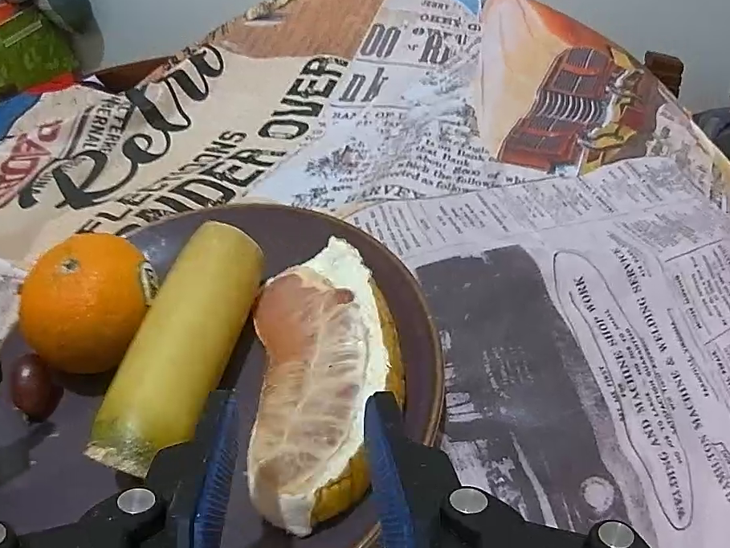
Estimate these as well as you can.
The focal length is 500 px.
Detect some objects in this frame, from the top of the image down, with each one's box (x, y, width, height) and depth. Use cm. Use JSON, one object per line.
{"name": "yellow-green cylindrical fruit piece", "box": [87, 221, 176, 255], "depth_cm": 17.1}
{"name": "orange fruit", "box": [18, 233, 139, 141], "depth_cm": 18.0}
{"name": "peeled pomelo wedge", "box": [247, 238, 156, 298], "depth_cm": 17.1}

